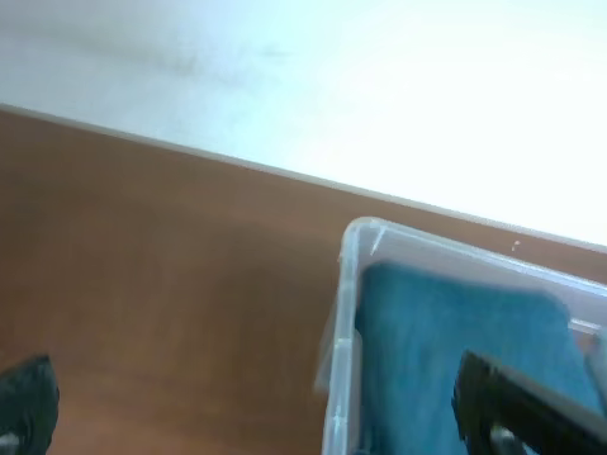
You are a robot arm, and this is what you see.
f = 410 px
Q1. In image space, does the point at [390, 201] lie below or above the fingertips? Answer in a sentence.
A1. The point at [390, 201] appears above the fingertips in the image.

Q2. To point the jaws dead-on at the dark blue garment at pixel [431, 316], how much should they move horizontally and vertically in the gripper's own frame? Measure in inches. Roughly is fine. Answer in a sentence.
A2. It's 5 in right and 4 in down in the gripper's frame.

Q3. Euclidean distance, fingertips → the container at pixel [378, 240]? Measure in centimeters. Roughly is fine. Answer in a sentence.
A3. Measured at the fingertips, my distance to the container at pixel [378, 240] is 26 cm.

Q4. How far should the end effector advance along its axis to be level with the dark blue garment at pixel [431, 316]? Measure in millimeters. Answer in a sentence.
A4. Along the tool axis, the dark blue garment at pixel [431, 316] sits beyond the tool tip by 156 mm.

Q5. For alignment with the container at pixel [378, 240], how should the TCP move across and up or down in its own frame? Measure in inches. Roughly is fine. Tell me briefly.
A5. You'd move 4 in right and 3 in down.

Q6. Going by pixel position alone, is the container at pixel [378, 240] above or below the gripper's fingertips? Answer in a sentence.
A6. The container at pixel [378, 240] appears above the gripper's fingertips in the camera image.

